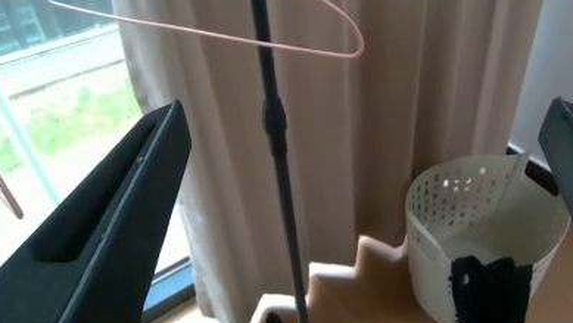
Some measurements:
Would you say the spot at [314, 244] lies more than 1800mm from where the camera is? no
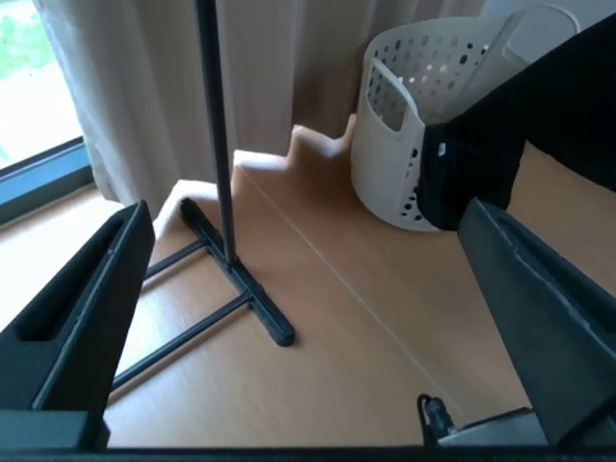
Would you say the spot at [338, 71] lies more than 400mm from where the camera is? yes
